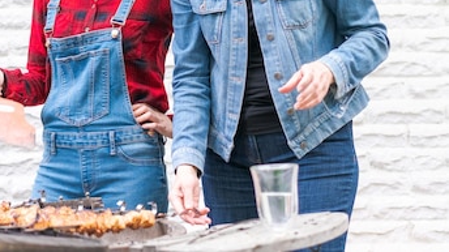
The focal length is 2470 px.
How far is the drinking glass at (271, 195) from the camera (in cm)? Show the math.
Endpoints: (275, 163), (275, 227)
Real size ~ 12.3 cm
Apparent size = 227 - 163 = 64 px
Distance = focal length * real size / apparent size = 2470 * 12.3 / 64 = 474.7 cm
